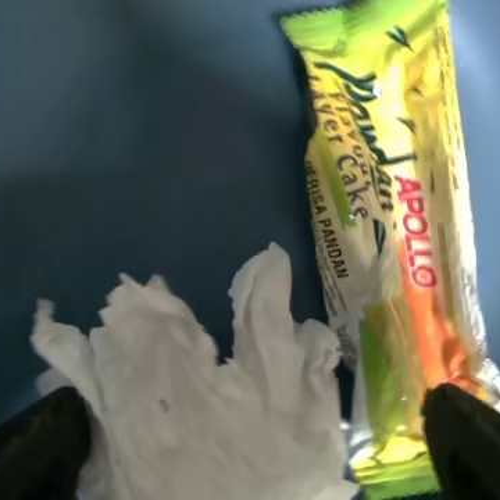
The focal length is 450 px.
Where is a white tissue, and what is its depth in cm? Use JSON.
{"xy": [215, 432], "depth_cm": 9.4}
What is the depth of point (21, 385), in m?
0.115
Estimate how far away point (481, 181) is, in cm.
13.6
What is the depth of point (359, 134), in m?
0.117
